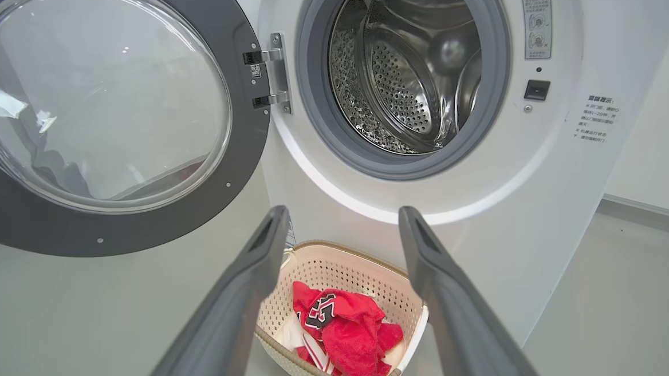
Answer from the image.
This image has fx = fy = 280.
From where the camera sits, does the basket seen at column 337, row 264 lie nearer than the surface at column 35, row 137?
no
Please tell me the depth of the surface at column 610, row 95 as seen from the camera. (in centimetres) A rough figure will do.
27 centimetres
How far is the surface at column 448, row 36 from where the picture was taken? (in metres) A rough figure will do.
0.66 metres
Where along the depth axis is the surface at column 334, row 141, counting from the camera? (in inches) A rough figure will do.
20 inches
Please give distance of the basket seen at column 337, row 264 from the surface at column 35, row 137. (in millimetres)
485 millimetres
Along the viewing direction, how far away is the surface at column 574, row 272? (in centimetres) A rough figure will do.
66 centimetres
